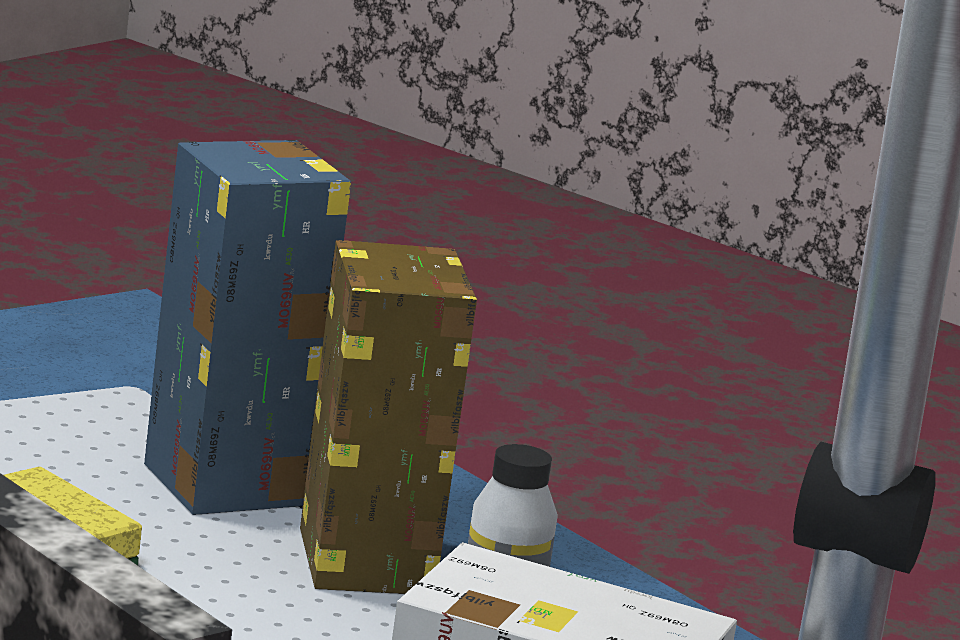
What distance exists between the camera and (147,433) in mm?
1878

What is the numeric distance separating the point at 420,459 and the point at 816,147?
11.372 feet

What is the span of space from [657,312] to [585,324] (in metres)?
0.148

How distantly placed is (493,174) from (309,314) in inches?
144.52

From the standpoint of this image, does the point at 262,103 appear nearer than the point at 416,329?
No

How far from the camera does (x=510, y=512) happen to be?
169.0 centimetres

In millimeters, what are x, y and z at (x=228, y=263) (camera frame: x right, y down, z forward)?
(-138, -31, 1777)

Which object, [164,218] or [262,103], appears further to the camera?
[262,103]

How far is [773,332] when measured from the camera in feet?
16.077

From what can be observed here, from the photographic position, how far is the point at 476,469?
13.876 ft

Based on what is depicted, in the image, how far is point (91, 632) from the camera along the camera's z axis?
0.883 metres

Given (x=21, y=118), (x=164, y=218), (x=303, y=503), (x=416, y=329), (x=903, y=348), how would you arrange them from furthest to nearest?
(x=21, y=118) → (x=164, y=218) → (x=303, y=503) → (x=416, y=329) → (x=903, y=348)

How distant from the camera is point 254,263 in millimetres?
1785

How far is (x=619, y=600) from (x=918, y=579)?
249.7 centimetres

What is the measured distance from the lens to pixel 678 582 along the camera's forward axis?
397.3 cm

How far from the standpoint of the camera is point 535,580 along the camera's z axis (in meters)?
1.648

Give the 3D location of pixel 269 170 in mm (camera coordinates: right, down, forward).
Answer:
(-117, -83, 1791)
